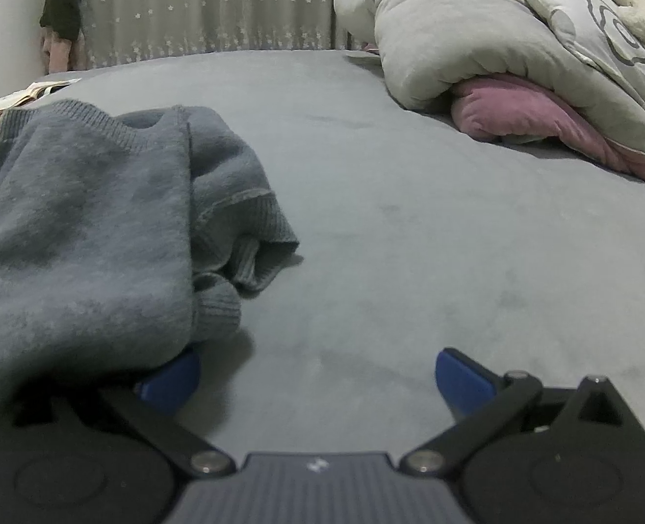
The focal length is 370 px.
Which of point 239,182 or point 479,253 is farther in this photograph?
point 479,253

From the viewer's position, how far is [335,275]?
0.611 feet

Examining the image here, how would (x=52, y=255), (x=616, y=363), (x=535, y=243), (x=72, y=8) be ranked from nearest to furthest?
(x=52, y=255) < (x=616, y=363) < (x=535, y=243) < (x=72, y=8)

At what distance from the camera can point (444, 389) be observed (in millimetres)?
124

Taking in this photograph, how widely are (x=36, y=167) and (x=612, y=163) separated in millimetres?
611

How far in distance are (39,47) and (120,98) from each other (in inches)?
82.60

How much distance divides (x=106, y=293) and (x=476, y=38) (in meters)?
0.47

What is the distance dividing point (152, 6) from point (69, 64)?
2.167 ft

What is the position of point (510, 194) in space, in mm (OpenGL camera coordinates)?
(156, 57, -272)

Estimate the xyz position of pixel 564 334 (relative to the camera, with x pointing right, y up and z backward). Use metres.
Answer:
(0.123, -0.036, -0.153)

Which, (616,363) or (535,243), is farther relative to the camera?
(535,243)

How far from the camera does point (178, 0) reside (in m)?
1.74

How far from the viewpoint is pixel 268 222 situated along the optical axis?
18.5 centimetres

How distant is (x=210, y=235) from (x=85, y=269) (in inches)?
2.39

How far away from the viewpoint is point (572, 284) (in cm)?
18.4

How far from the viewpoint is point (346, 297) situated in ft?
0.57

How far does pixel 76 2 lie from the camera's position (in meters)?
1.49

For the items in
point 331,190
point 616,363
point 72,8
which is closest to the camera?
point 616,363

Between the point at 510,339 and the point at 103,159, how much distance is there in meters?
0.20

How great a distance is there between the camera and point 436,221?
23.1 cm

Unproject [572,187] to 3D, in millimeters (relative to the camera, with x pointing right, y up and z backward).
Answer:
(257, 78, -307)

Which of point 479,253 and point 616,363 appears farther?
point 479,253

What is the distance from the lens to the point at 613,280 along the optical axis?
7.34 inches
